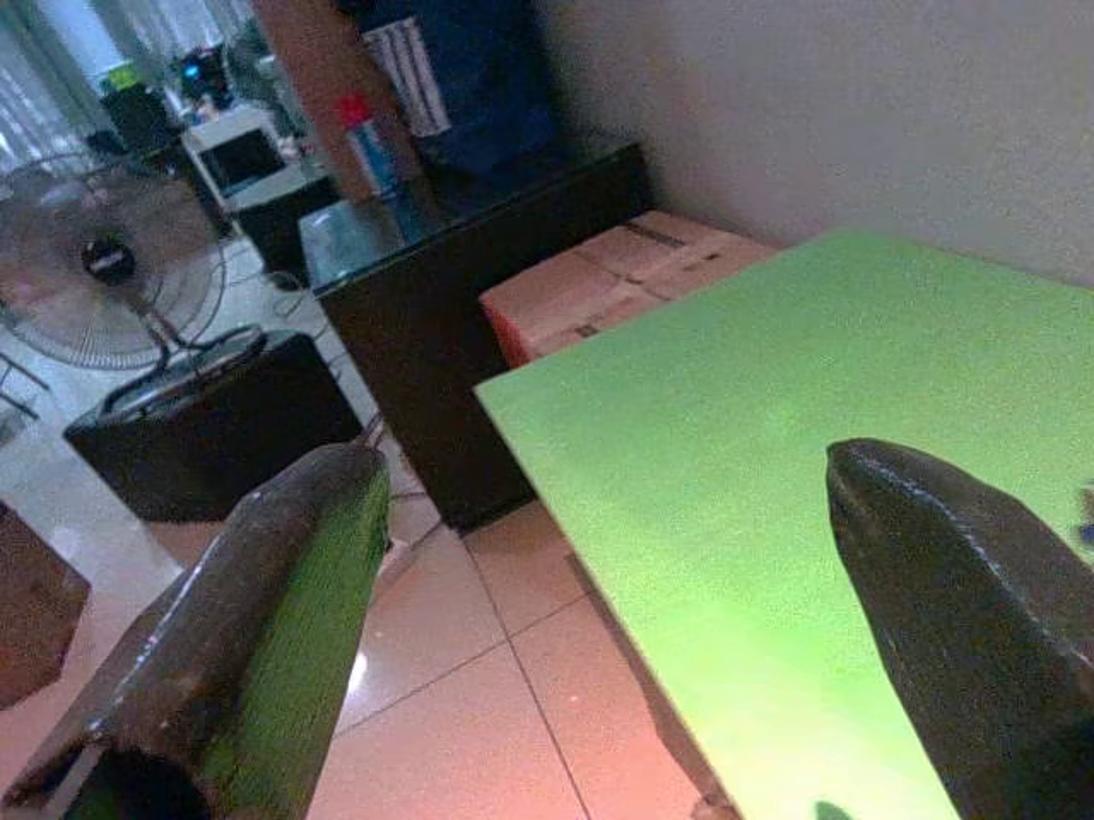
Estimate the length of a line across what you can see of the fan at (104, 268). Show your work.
Real size ≈ 47.1 cm
Endpoints: (54, 158), (163, 397)
Size in the image = sqrt((163 - 54)^2 + (397 - 158)^2) = 263 px
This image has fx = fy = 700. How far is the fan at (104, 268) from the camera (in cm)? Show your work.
Distance = focal length * real size / size in the image = 700 * 47.1 / 263 = 125.4 cm
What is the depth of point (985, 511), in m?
0.075
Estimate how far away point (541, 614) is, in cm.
105.7
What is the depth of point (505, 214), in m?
0.957
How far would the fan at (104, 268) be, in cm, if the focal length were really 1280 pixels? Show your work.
Distance = focal length * real size / size in the image = 1280 * 47.1 / 263 = 229.2 cm
